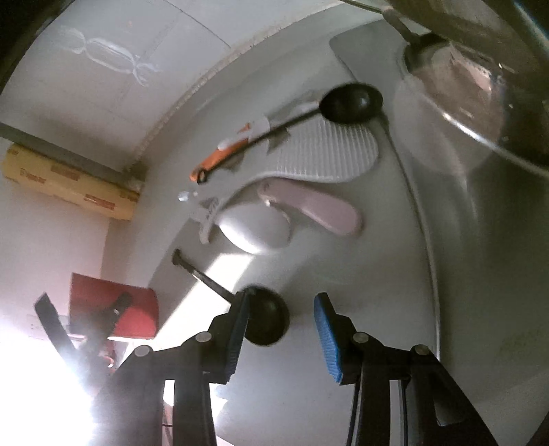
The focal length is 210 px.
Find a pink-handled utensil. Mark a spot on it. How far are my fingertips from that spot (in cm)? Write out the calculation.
Where the fingertips would meet: at (279, 298), depth ≈ 12.9 cm
Pink-handled utensil: at (316, 209), depth ≈ 14.4 cm
Ahead = object depth − fingertip depth = 14.4 − 12.9 = 1.5 cm
Right of the fingertips ≈ 2.5 cm
Down from the fingertips ≈ -5.8 cm
Distance = √(ahead² + right² + down²) = √(1.5² + 2.5² + (-5.8)²) = 6.5 cm
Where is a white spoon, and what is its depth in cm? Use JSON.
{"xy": [254, 233], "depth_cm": 15.9}
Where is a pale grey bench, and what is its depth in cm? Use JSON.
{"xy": [343, 268], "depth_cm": 12.8}
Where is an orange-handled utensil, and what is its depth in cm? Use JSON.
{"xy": [220, 158], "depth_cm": 22.9}
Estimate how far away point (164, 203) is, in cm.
33.4
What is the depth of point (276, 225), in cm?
15.4
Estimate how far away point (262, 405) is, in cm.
13.2
